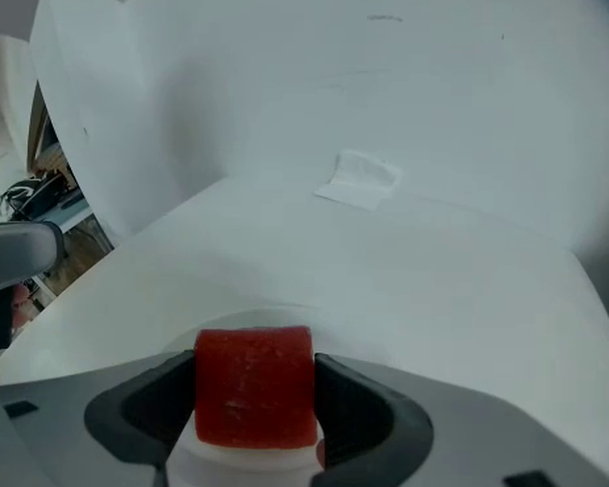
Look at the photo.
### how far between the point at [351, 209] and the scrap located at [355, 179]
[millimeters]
76

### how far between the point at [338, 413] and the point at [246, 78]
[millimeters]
447

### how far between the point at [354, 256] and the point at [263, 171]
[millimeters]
279

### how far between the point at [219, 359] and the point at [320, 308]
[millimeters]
113

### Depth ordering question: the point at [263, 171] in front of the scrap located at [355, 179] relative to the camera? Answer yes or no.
No.

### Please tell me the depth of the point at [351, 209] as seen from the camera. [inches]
12.1

